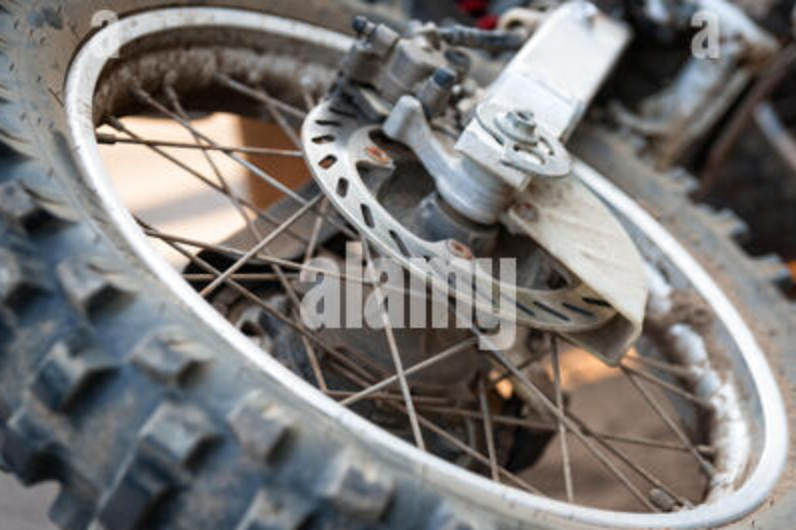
distance from camera to the brake rotor ... 76.9 centimetres.
est. distance the spot at (241, 311) to the wheel spoke seen at (569, 425) ... 22.2 centimetres.
the spot at (553, 109) to the brake rotor seen at (419, 255) dist ... 17.6 centimetres.
estimated 3D distance, the spot at (429, 151) to the spot at (345, 101) ... 7.7 centimetres.
depth to the wheel spoke seen at (569, 425) ... 81.8 centimetres.
the spot at (241, 311) observed depth ... 86.4 centimetres.
viewer distance to the spot at (345, 101) ... 86.5 centimetres.
